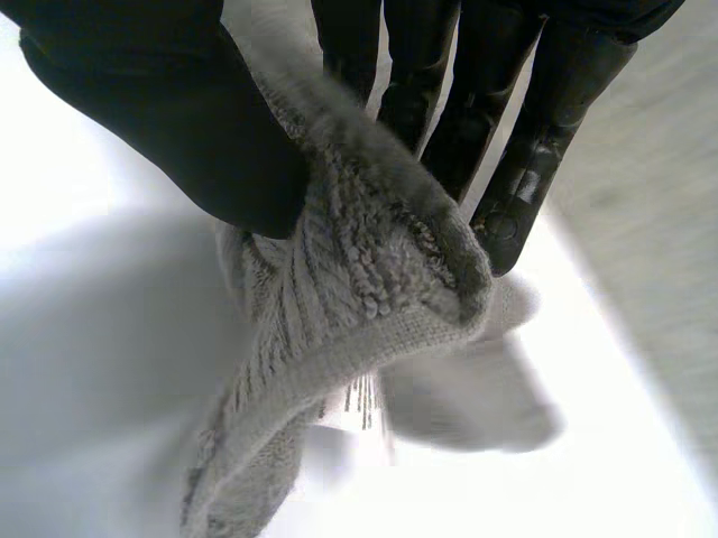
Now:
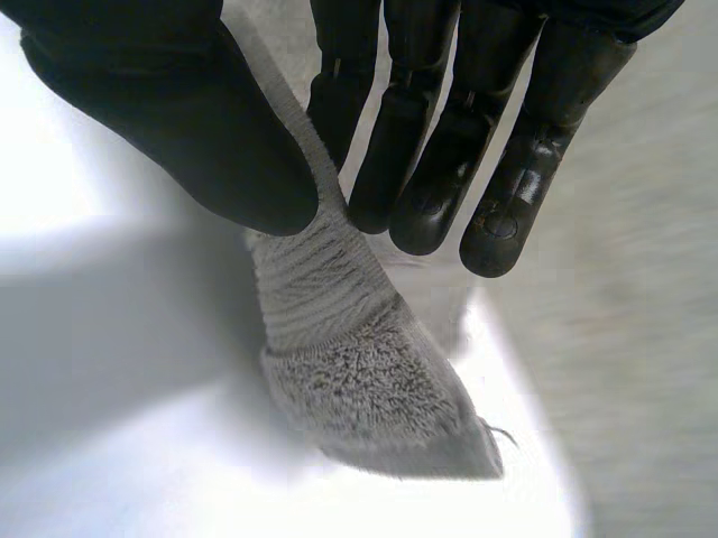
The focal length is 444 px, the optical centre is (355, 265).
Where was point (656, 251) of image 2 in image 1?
out of view
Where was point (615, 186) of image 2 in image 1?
out of view
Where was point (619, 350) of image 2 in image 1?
out of view
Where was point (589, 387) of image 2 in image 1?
out of view
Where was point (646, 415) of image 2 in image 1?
out of view
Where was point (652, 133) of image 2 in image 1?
out of view
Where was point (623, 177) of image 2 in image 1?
out of view
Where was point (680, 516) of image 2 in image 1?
out of view
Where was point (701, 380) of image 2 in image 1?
out of view
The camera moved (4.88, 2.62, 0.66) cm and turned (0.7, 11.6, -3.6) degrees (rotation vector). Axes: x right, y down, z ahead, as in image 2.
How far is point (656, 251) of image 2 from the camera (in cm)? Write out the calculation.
Match in image 1: out of view, so can't triangulate
Depth by eye: about 52.7 cm
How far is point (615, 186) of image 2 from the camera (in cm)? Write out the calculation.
Match in image 1: out of view, so can't triangulate
Depth by eye: about 54.0 cm
